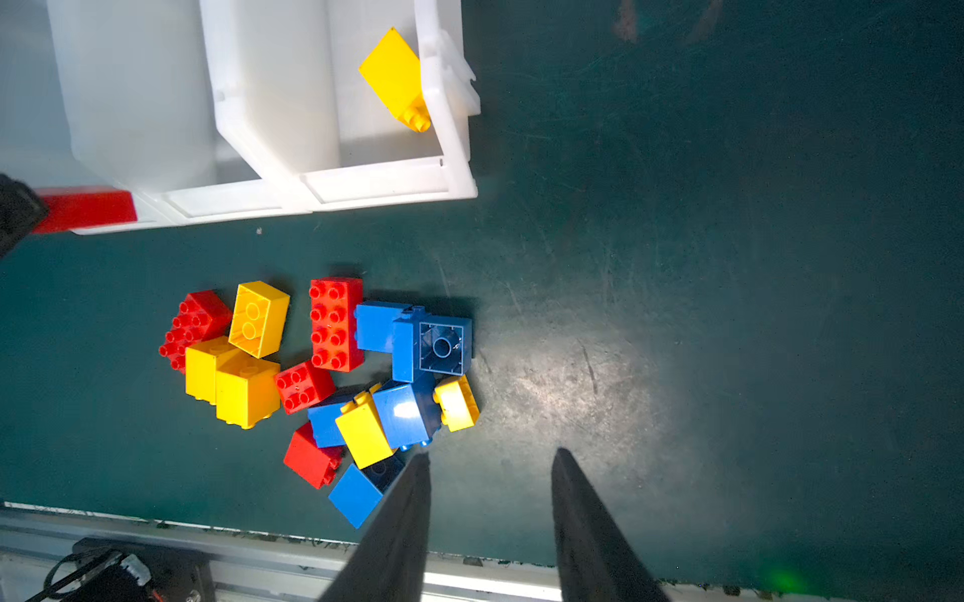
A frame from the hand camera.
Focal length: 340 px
In standard image coordinates, is the x value of the square yellow brick at (249,400) greater than half the image width? no
If the gripper was sweeping leftward in the camera view to line up with the blue brick at (376,314) and stopped now, which describes its error, stopped short or overshot? stopped short
Of the two upright gridlines in a rule-of-thirds overlay, which one, right or left, is more distant from the square yellow brick at (249,400)? right
